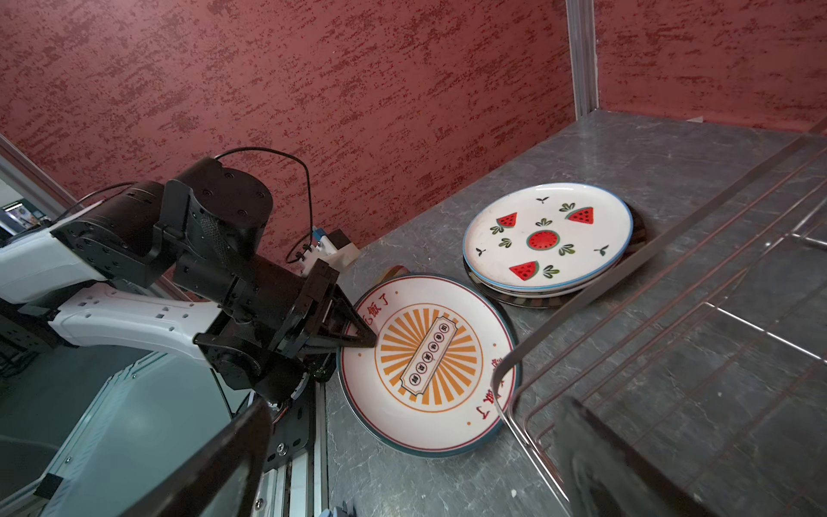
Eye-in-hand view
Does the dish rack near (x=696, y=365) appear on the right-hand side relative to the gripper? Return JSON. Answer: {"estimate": true}
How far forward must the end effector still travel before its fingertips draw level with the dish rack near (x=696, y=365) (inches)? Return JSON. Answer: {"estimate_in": 4.7}
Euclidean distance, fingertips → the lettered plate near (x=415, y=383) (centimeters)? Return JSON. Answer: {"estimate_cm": 24.1}
